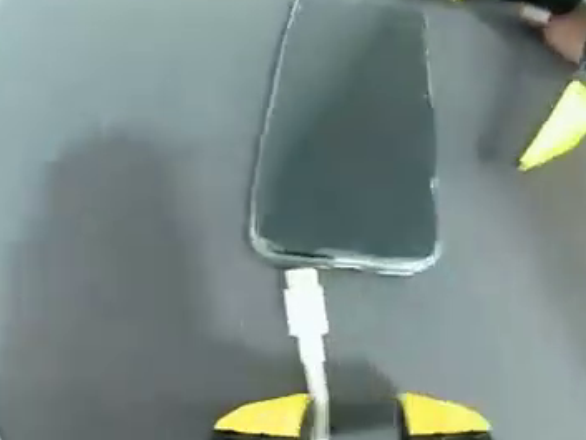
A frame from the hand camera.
Can you tell how far the point at (155, 278) is from the camera (centimeters)?
Answer:
12.9
I need the depth offset of the point at (156, 65) relative to the point at (271, 193), please. Answer in centimeters.
Answer:
2.5
In this picture, how far from the camera is the point at (507, 410) (centimeters)?
Answer:
11.6
